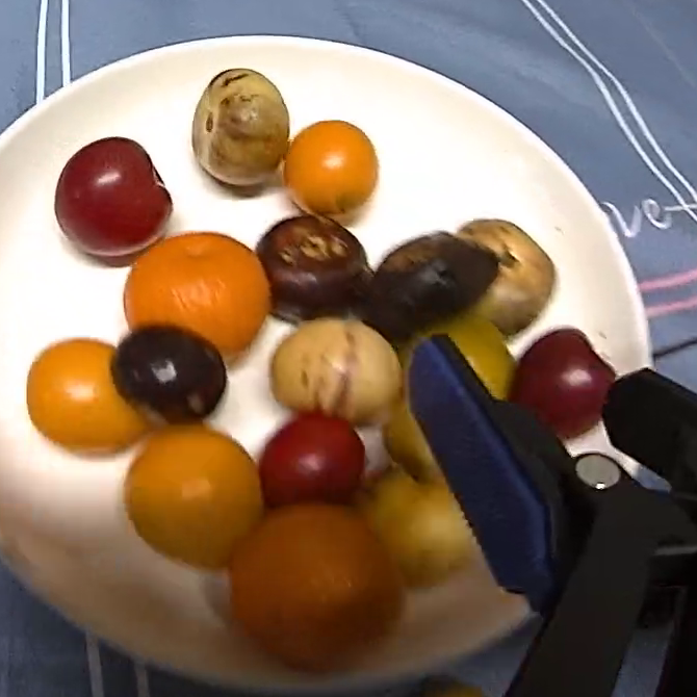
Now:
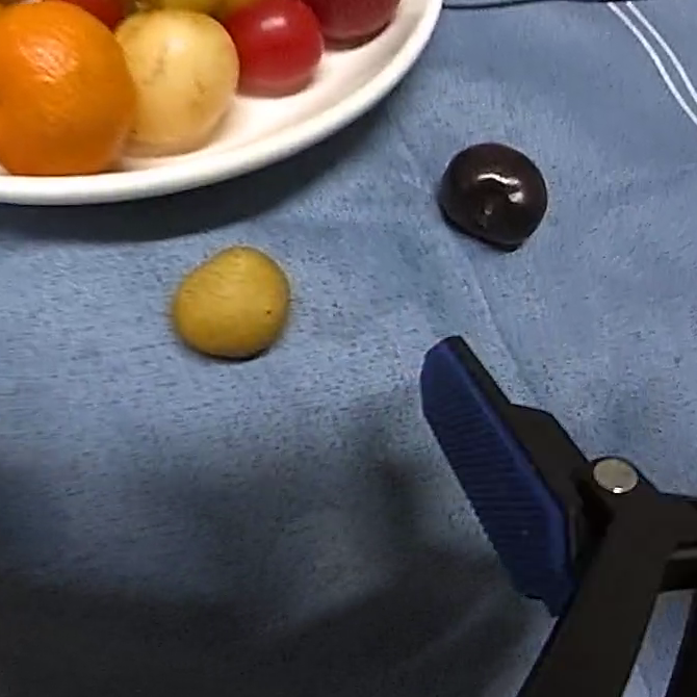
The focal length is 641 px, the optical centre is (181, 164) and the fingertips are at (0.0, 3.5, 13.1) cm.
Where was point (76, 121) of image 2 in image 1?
[347, 633]
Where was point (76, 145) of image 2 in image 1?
[341, 649]
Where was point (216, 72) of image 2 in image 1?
[464, 550]
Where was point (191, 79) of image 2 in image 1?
[446, 565]
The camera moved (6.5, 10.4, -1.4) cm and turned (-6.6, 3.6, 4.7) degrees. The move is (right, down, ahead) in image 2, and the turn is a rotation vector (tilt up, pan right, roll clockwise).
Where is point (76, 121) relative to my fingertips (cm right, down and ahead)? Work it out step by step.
Match in image 1: (347, 633)
Lens distortion: too large to triangulate
Depth by eye ≈ 14.2 cm
Right of the camera = (x − centre x) × depth ÷ focal length = (76 − 181) × 14.2 ÷ 641 = -2.3 cm
Down from the camera = (y − centre y) × depth ÷ focal length = (121 − 164) × 14.2 ÷ 641 = -1.0 cm
Offset = (right, down, depth) − fingertips = (-2.3, -1.0, 14.2) − (0.0, 3.5, 13.1) = (-2.3, -4.5, 1.1) cm
Between the fingers? no
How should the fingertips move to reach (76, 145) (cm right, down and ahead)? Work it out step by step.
Match in image 1: (341, 649)
Lens distortion: too large to triangulate
Depth by eye ≈ 14.5 cm
Right of the camera = (x − centre x) × depth ÷ focal length = (76 − 181) × 14.5 ÷ 641 = -2.4 cm
Down from the camera = (y − centre y) × depth ÷ focal length = (145 − 164) × 14.5 ÷ 641 = -0.4 cm
Offset = (right, down, depth) − fingertips = (-2.4, -0.4, 14.5) − (0.0, 3.5, 13.1) = (-2.4, -3.9, 1.4) cm
Between the fingers? no
